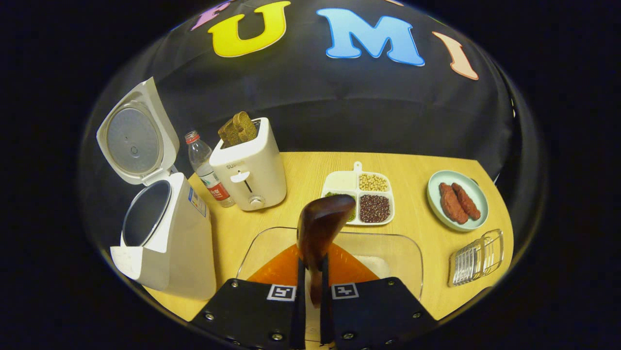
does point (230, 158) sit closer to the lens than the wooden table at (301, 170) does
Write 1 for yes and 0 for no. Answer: 1
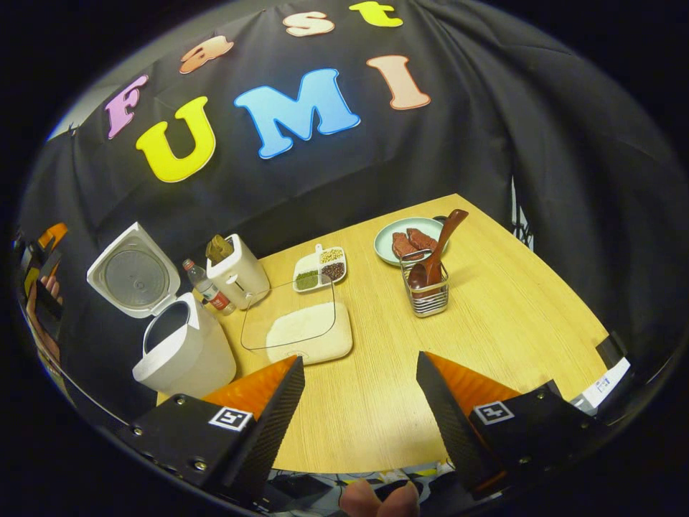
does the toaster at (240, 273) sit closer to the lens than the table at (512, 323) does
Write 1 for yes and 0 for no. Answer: 0
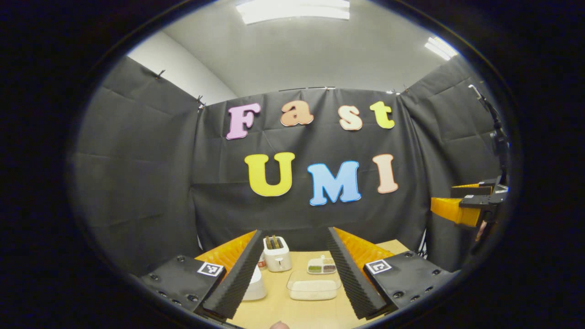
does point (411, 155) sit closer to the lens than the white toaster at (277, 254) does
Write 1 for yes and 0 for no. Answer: 0
